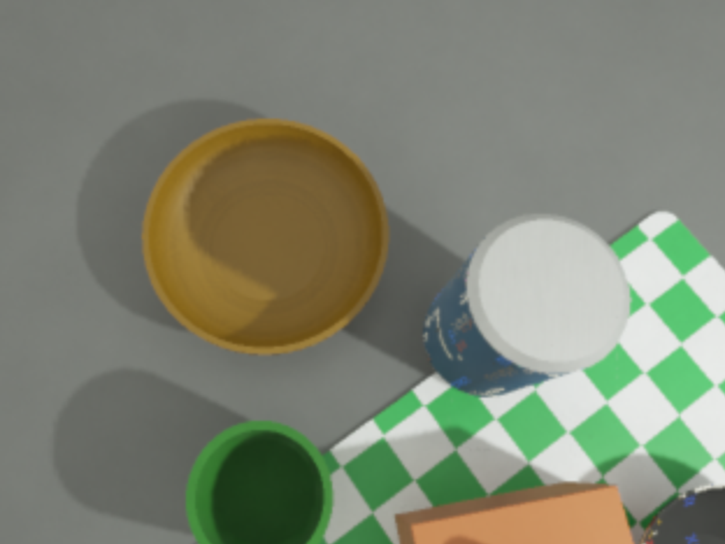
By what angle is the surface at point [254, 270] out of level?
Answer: 0°
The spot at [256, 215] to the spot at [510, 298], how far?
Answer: 180 millimetres
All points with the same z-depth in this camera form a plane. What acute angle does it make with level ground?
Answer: 15°
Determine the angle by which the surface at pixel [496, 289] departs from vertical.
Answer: 90°
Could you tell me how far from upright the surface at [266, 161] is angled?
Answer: 55°
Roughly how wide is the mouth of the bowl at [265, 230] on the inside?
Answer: 125 millimetres
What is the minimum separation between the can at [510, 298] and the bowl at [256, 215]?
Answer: 31 millimetres
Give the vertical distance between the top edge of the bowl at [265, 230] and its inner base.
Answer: 32 millimetres
